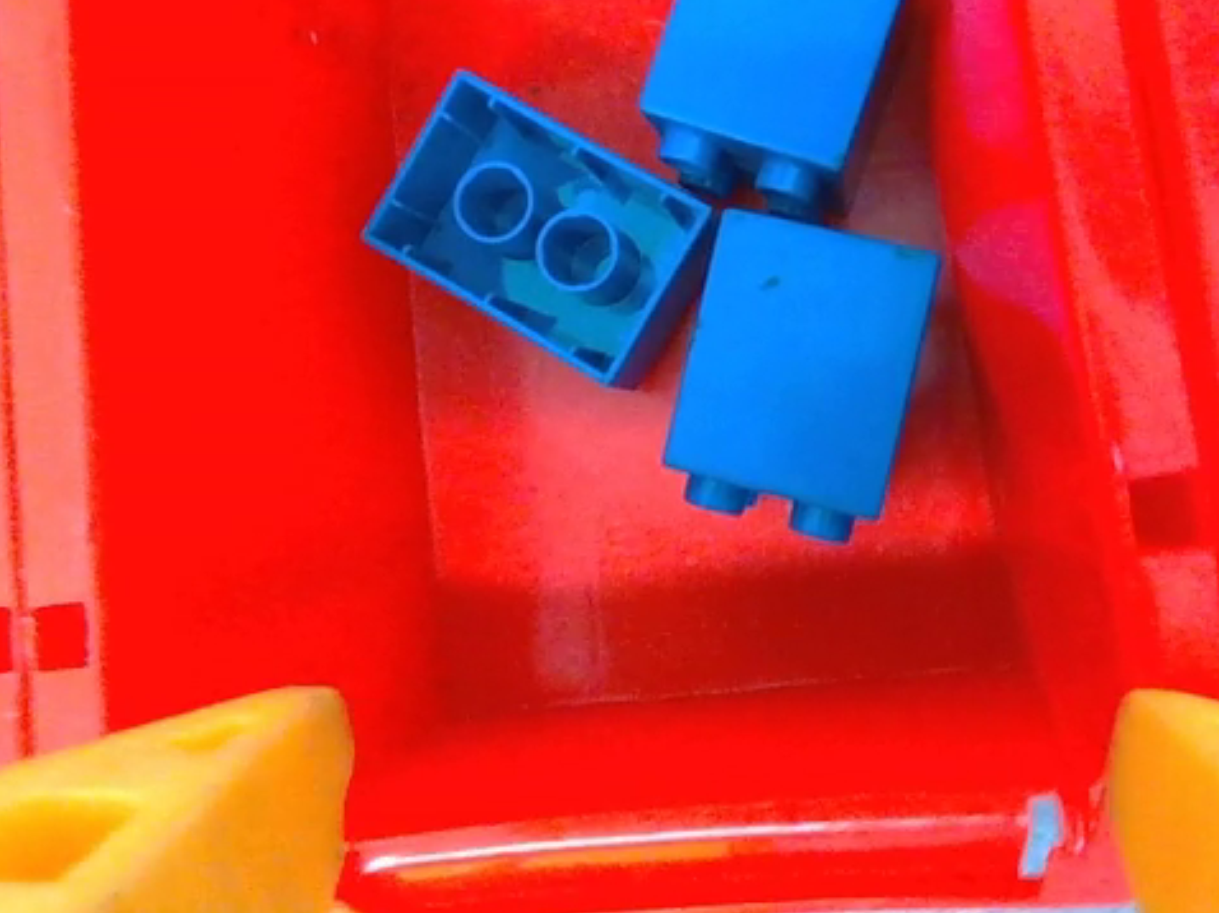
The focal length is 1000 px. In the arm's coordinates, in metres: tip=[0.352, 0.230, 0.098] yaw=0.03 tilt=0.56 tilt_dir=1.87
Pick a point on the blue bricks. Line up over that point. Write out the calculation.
Blue bricks: at (786, 3)
Going straight down, the gripper lands at: (811, 608)
Error right in the picture ≈ 0.000 m
Error up in the picture ≈ 0.091 m
Picture right, in the arm's axes = (cos(yaw), sin(yaw)) = (cos(0.03), sin(0.03)) = (1.000, 0.030)
Picture up, in the arm's axes = (-sin(yaw), cos(yaw)) = (-0.030, 1.000)
Move = error right · picture right + error up · picture up = 0.000 · (1.000, 0.030) + 0.091 · (-0.030, 1.000) = (-0.003, 0.091) m
Target = tip + move = (0.352, 0.230) + (-0.003, 0.091) = (0.349, 0.321) m
Distance to move = √((-0.003)² + 0.091²) = 0.091 m
Lined up before the move (within 0.02 m)? 0.091 ≥ 0.02, so no
